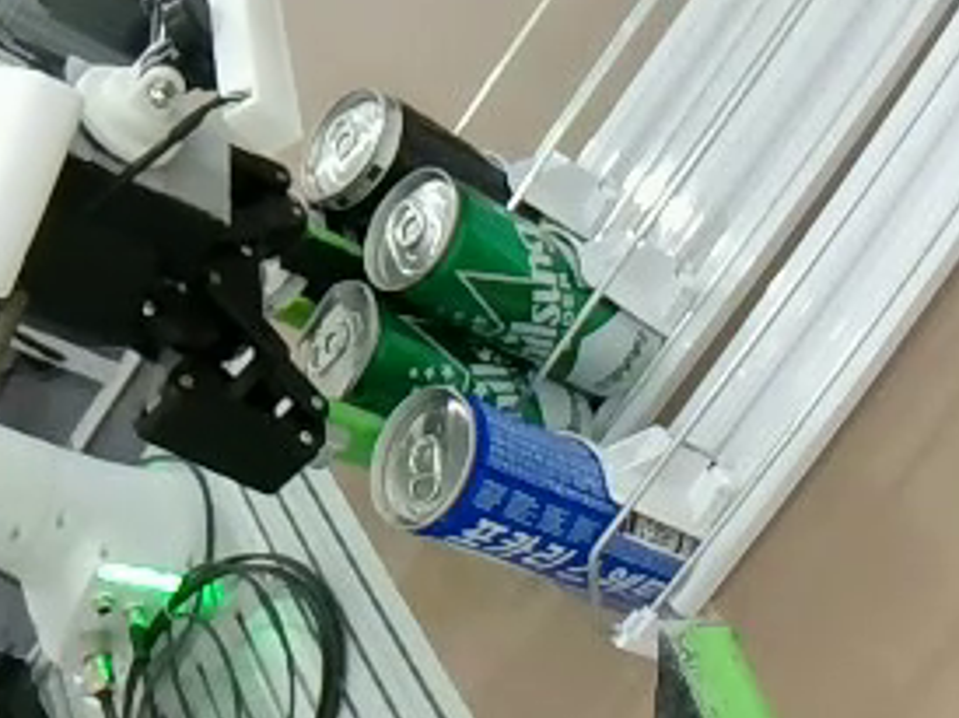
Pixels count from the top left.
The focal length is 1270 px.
Input: Planning a pinch grasp on the green can at pixel column 488, row 274: how wide is it?
Output: 5.4 cm
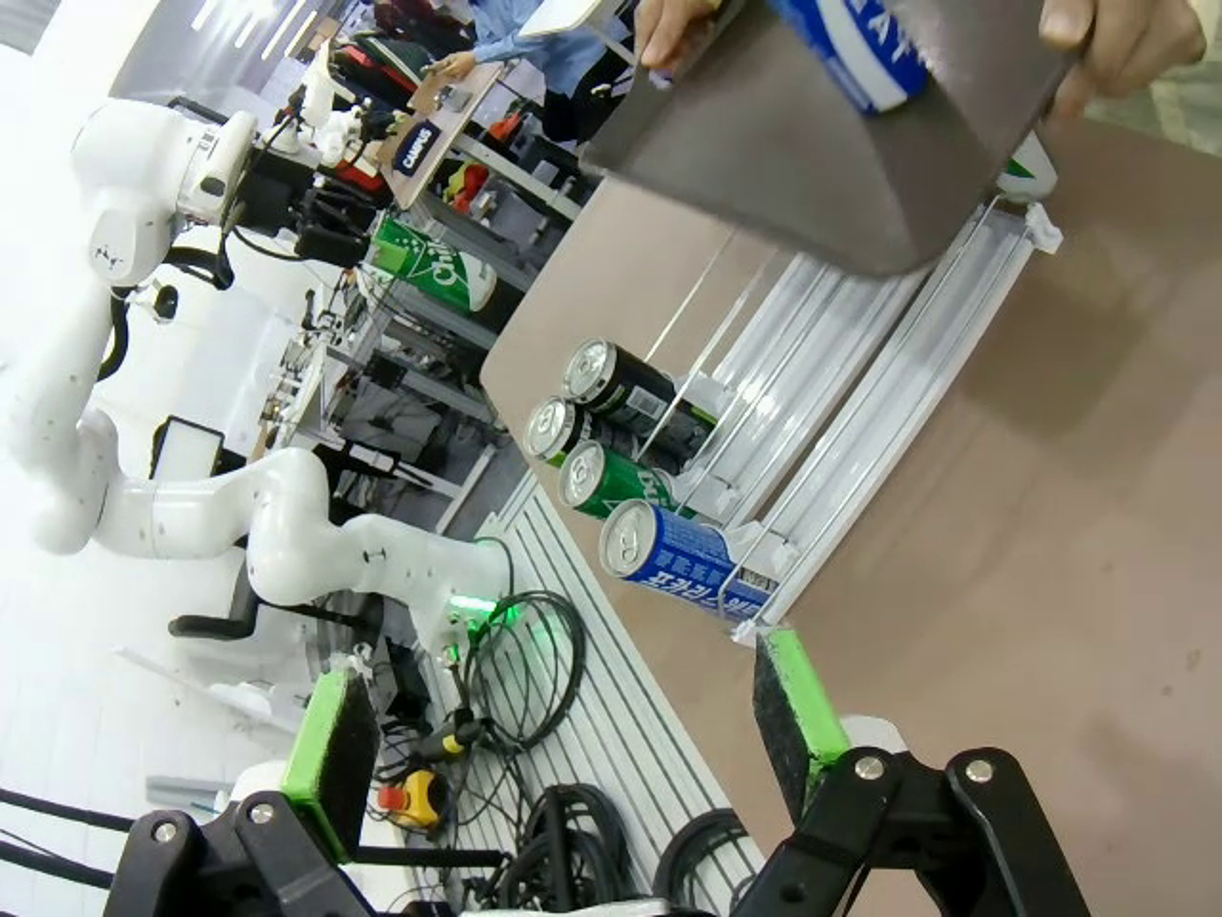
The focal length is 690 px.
Input: Planning a pinch grasp on the blue can at pixel column 655, row 549: how wide is it?
Output: 5.0 cm
